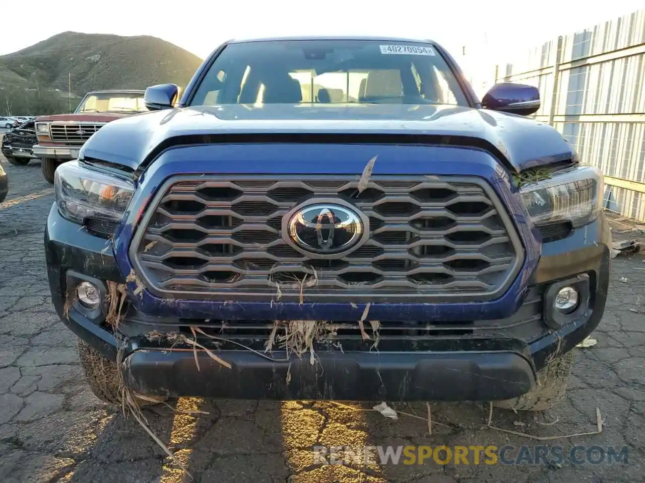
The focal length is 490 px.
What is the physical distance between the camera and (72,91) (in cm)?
7969

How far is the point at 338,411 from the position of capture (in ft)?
8.23

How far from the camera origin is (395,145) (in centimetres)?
172

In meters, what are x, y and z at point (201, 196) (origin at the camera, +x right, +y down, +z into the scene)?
(-0.42, -0.15, 1.70)

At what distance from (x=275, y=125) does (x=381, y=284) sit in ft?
2.30

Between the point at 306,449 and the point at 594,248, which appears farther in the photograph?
the point at 306,449

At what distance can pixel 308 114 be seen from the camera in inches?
82.3

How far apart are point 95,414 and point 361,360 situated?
156cm

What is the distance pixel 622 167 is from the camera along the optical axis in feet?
23.0

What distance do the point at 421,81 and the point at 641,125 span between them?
16.2 feet

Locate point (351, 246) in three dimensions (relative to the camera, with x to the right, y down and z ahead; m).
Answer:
(0.10, 0.02, 1.68)

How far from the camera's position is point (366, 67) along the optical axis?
3203 millimetres

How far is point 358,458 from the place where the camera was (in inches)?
84.8

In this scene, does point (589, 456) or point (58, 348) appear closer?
point (589, 456)

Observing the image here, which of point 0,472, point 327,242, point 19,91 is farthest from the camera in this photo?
point 19,91

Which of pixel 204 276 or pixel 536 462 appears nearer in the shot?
pixel 204 276

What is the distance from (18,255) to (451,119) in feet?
16.7

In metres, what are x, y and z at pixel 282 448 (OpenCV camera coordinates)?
(-0.18, 0.93, 2.21)

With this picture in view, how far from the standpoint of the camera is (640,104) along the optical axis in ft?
21.2

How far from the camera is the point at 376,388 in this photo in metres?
1.70

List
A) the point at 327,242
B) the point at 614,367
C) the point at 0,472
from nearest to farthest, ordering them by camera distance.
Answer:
the point at 327,242
the point at 0,472
the point at 614,367

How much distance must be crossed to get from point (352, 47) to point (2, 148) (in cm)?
1310

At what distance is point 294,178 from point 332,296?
425 millimetres
